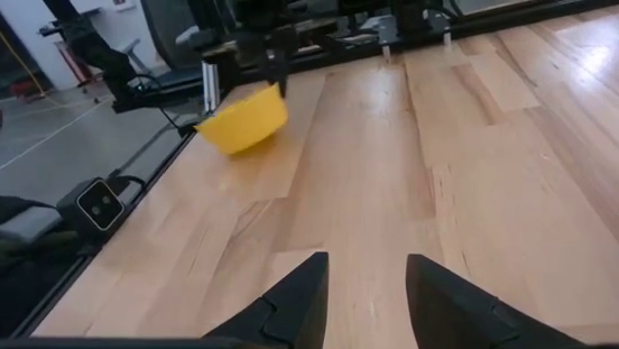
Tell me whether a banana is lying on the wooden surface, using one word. No
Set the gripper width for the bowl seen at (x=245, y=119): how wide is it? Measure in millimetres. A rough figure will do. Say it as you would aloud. Fifty-eight millimetres
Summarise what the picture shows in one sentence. A gripper's view across a wooden table shows a tilted yellow bowl by dark robotic equipment on the far side.
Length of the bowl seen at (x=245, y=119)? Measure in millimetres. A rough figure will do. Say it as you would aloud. One hundred ten millimetres
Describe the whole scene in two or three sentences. A light wooden tabletop fills most of the view, with two dark gripper fingers at the bottom edge. Near the far left of the table, a yellow bowl is tilted beneath another dark piece of robotic equipment. Black framing runs along the table's edges, and a grey floor is visible beyond it on the left.
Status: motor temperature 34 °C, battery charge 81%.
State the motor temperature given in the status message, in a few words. 34 °C
